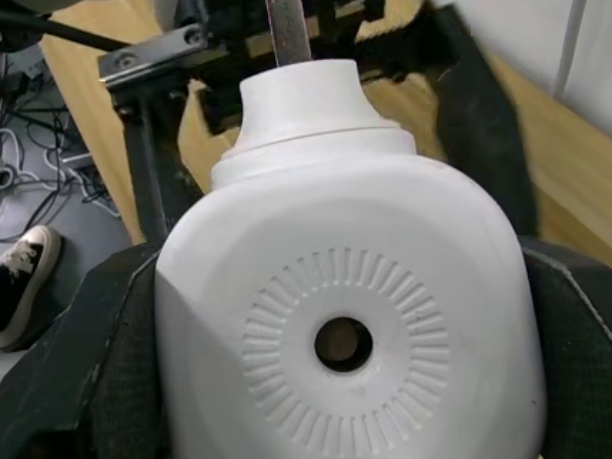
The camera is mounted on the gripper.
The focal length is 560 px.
How much distance separates the camera from pixel (166, 52)?
a: 14.1 centimeters b: 8.8 centimeters c: 22.4 centimeters d: 5.6 centimeters
a
distance from camera to pixel (7, 260)?
a: 114.0 centimeters b: 196.3 centimeters
a
Is the gap between the camera and pixel (288, 107) smaller than 4 centimeters?
a: No b: Yes
a
